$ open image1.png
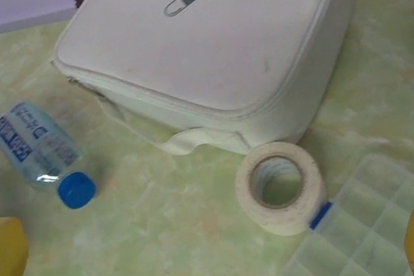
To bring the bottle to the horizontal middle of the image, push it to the right.
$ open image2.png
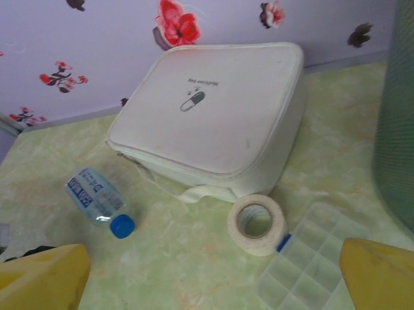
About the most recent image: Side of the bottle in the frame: left.
